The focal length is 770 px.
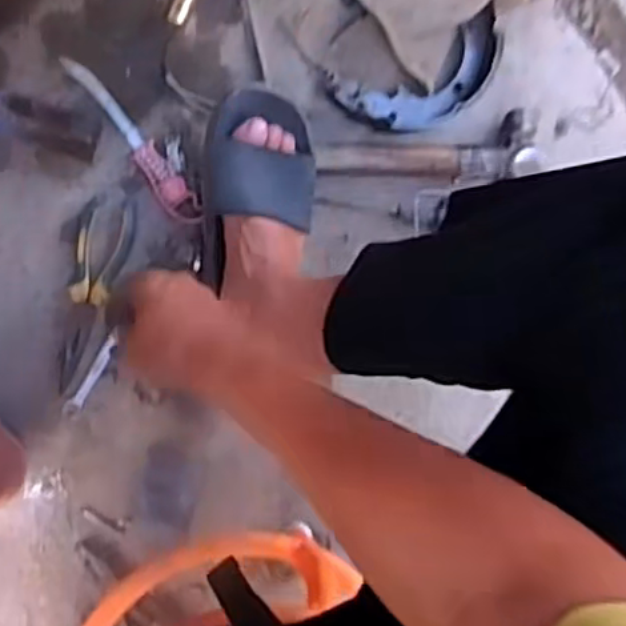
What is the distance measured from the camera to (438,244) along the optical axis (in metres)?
0.560

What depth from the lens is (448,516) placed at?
0.404 m

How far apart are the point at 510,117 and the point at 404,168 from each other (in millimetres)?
127

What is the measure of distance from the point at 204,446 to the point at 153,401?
0.068 m

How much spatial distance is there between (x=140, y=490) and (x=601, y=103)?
64.3cm

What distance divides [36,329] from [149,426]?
14.6cm

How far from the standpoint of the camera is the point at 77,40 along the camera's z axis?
2.349ft

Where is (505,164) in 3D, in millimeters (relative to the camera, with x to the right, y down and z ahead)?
(190, -157, 840)

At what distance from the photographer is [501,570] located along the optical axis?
1.265 ft

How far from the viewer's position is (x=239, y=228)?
2.347ft

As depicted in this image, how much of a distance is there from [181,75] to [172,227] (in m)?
0.157

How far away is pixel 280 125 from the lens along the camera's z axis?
74.3cm

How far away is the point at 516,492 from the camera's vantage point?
1.340 ft

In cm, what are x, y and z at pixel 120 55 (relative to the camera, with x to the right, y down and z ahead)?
(-19.0, -25.6, 72.9)

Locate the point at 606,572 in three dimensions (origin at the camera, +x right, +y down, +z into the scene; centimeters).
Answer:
(11.3, 9.9, 38.4)

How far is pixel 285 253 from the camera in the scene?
0.724 metres

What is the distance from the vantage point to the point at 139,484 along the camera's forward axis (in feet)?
2.567
